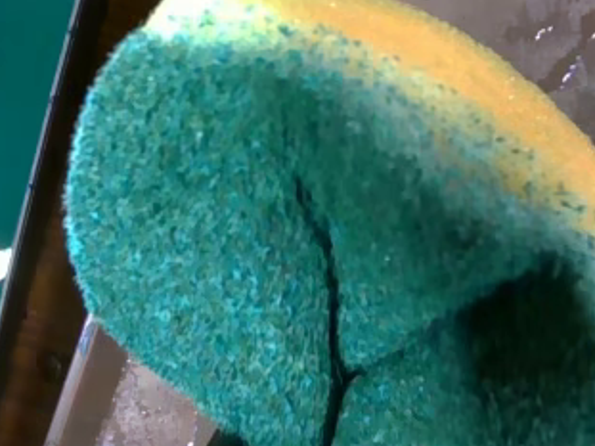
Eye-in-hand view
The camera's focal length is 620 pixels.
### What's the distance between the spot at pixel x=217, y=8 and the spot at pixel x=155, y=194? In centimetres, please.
That's roughly 2.0cm.

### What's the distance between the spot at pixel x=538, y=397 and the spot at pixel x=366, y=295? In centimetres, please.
That's roughly 2.0cm.

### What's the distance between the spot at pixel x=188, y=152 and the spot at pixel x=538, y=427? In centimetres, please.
That's roughly 4.5cm.

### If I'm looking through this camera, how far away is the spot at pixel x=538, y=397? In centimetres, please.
Maybe 6.3cm.

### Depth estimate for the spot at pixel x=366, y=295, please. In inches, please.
About 2.5in.

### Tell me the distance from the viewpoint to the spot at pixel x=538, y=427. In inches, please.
That's 2.5in.

